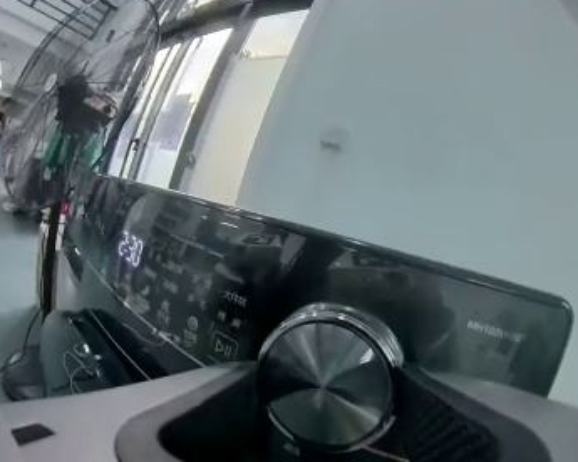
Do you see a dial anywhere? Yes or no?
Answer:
Yes.
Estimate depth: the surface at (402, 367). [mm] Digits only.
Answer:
83
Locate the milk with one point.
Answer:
Not found.
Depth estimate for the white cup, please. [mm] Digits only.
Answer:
Not in frame.
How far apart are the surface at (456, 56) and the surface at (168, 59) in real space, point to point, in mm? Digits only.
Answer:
2851
